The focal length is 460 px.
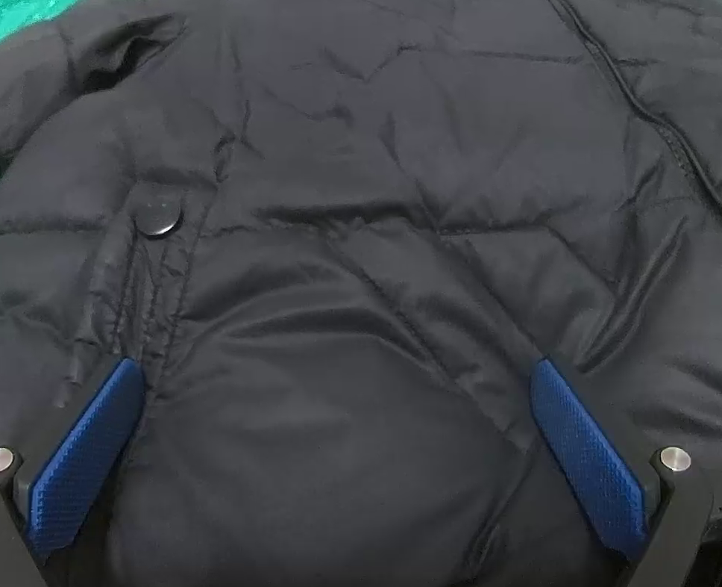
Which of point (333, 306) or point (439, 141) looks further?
point (439, 141)

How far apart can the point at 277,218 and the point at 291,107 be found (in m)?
0.052

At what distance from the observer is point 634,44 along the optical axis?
0.535ft

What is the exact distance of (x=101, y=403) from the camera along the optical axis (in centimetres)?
7.9

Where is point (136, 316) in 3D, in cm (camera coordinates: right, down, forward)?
(-5.5, 0.7, 10.5)

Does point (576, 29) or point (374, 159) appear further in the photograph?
point (576, 29)

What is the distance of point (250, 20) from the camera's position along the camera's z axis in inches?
7.46

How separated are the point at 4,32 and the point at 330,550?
1.659 ft

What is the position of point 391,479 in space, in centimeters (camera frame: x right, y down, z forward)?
(0.6, 3.5, 8.2)

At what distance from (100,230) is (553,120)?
0.143 metres

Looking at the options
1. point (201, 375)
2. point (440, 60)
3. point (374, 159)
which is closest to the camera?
point (201, 375)

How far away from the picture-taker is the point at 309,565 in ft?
0.243

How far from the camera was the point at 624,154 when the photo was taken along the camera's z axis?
0.394ft

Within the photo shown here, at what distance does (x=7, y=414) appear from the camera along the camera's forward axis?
0.086 metres

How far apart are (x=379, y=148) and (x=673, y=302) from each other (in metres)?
0.089

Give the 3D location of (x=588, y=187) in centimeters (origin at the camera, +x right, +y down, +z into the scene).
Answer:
(6.3, -2.7, 11.3)

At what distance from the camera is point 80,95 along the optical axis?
0.163 meters

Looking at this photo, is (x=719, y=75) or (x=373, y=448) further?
(x=719, y=75)

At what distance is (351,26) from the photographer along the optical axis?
0.178 metres

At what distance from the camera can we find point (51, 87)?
15.6 centimetres

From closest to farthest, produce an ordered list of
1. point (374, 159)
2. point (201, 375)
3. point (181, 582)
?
point (181, 582) → point (201, 375) → point (374, 159)

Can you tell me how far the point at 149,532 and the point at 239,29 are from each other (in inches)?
8.00

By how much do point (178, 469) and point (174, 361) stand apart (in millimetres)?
26
